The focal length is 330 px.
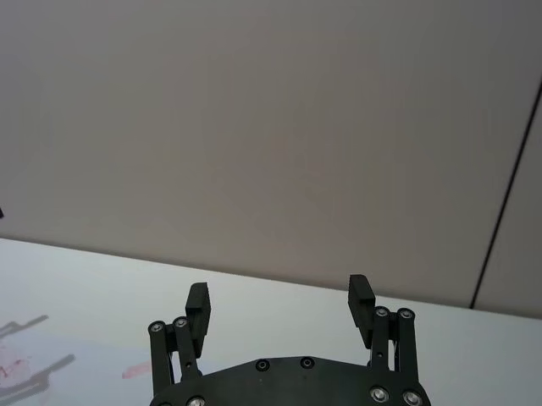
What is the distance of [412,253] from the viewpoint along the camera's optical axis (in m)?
0.418

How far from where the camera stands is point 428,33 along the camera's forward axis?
1.061 feet

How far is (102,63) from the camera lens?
398 millimetres

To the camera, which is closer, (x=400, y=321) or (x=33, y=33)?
(x=400, y=321)

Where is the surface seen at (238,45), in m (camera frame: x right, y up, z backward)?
(-0.037, 0.173, -0.362)

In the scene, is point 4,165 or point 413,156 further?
point 4,165

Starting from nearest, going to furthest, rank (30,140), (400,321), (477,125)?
(400,321), (477,125), (30,140)

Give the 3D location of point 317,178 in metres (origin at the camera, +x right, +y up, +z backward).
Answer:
(0.054, 0.030, -0.402)

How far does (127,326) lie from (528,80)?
1.612 ft

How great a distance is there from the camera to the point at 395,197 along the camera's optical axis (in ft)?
1.294

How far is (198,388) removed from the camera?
10.4cm

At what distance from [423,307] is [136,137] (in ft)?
1.403

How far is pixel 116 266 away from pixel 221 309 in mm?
172

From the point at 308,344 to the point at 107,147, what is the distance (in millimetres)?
355

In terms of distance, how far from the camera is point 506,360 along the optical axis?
354 mm

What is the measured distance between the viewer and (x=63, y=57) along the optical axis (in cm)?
40.4

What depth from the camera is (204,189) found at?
0.436m

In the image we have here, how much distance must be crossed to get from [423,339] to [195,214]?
32.0 centimetres

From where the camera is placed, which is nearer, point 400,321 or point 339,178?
point 400,321

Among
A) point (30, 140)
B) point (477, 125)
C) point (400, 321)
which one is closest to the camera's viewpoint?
point (400, 321)

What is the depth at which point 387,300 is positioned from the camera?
17.12 inches

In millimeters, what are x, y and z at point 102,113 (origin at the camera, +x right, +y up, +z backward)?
(-219, 115, -424)

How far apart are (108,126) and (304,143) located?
0.834ft
